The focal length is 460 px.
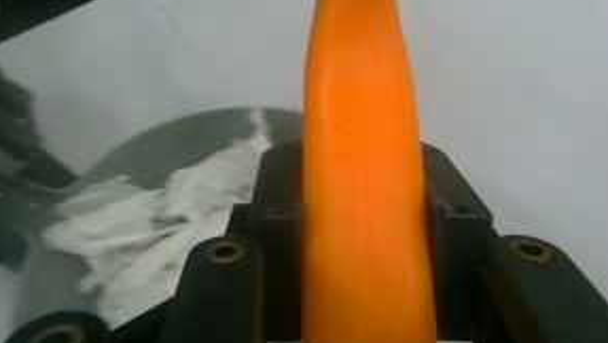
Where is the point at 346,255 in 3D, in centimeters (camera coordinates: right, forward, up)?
(0.7, 8.0, -1.4)

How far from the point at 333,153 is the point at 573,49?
24.9 centimetres

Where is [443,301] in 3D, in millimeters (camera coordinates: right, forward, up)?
(24, 80, -22)

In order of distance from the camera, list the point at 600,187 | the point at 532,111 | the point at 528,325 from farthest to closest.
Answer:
the point at 532,111, the point at 600,187, the point at 528,325

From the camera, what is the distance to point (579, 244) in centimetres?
20.9

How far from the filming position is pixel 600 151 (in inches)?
9.12

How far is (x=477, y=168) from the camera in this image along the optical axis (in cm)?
23.7

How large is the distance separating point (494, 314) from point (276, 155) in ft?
0.183

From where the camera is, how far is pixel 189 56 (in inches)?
12.63

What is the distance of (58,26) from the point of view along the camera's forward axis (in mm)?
363

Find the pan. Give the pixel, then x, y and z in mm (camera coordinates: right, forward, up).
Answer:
[179, 130], at (-66, 245, 22)

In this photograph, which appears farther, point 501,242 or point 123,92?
point 123,92

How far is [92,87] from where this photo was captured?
317 millimetres

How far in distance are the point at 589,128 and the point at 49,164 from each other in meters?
0.282

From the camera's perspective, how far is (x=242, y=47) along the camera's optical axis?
0.317 m

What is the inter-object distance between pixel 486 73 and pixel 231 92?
0.157 metres

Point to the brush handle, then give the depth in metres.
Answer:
(369, 111), 0.090 metres

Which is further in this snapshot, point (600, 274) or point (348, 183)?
point (600, 274)

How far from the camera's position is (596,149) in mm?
233
